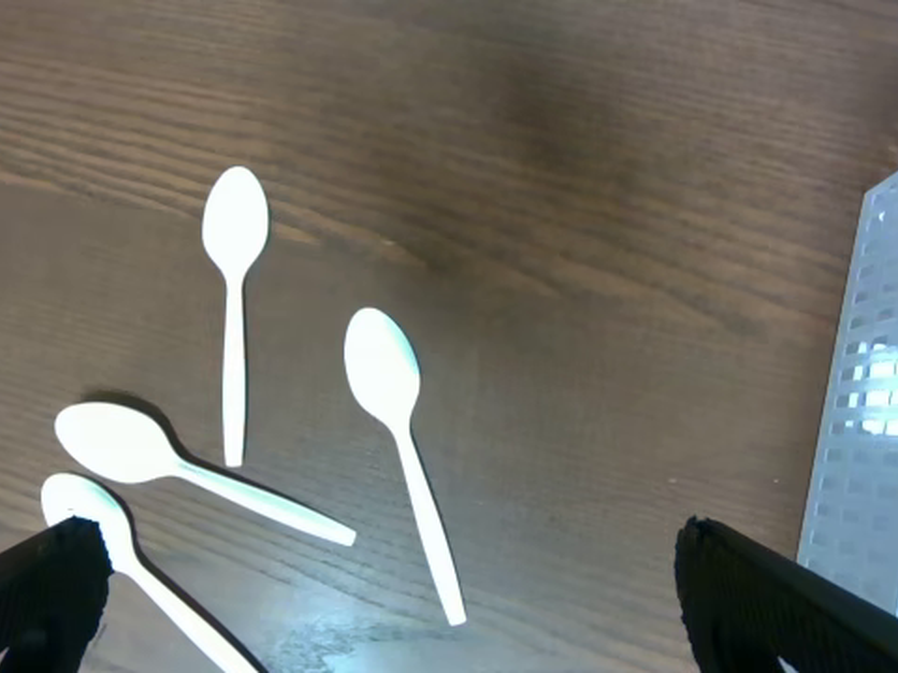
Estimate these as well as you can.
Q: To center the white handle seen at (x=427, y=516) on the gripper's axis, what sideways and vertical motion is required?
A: right 2.3 cm, then down 15.0 cm
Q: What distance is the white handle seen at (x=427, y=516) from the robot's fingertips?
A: 22.9 cm
